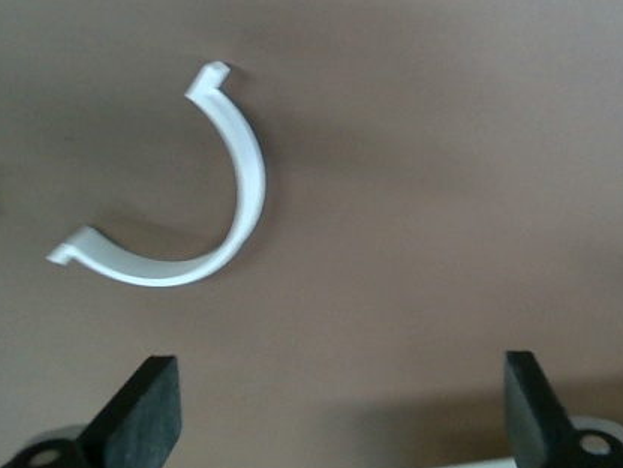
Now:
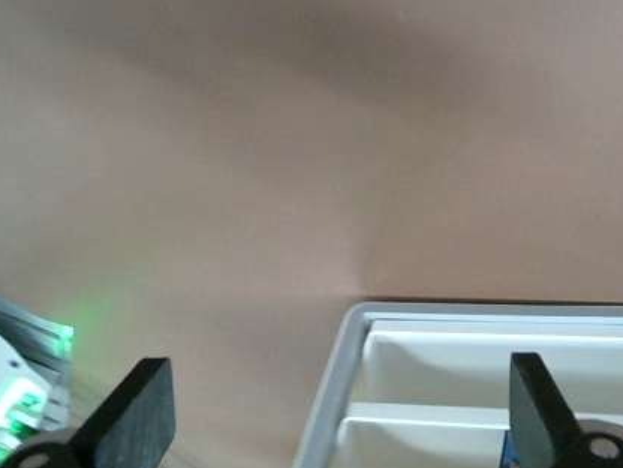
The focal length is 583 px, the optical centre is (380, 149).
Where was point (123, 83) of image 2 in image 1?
[188, 389]
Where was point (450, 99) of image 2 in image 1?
[456, 380]
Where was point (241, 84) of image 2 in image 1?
[289, 383]
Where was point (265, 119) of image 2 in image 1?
[309, 408]
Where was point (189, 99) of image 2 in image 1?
[245, 398]
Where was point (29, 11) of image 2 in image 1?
[112, 341]
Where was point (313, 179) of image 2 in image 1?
[351, 451]
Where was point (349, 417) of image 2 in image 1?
out of view
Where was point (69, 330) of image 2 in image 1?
out of view
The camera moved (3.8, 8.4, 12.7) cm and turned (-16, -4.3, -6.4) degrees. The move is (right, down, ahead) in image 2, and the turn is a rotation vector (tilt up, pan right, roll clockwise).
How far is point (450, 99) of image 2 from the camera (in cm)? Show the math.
In image 1: (456, 380)
Lens distortion: small
Corrected for the turn = (456, 380) rotated by (16, 4.3, 6.4) degrees = (478, 217)
Parallax in y = 217 - 99 = 118 px
Pixels from centre = 217 - 149 = 68 px
Depth = (focal length * move down - pixels from centre * move ahead) / parallax = (583 * 8.4 - 68 * 12.7) / 118 = (4897.2 - 863.6) / 118 = 4033.6 / 118 = 34.2 cm
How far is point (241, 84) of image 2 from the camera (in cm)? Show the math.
In image 1: (289, 383)
Lens distortion: small
Corrected for the turn = (289, 383) rotated by (16, 4.3, 6.4) degrees = (323, 200)
Parallax in y = 200 - 84 = 116 px
Pixels from centre = 200 - 149 = 51 px
Depth = (focal length * move down - pixels from centre * move ahead) / parallax = (583 * 8.4 - 51 * 12.7) / 116 = (4897.2 - 647.7) / 116 = 4249.5 / 116 = 36.6 cm
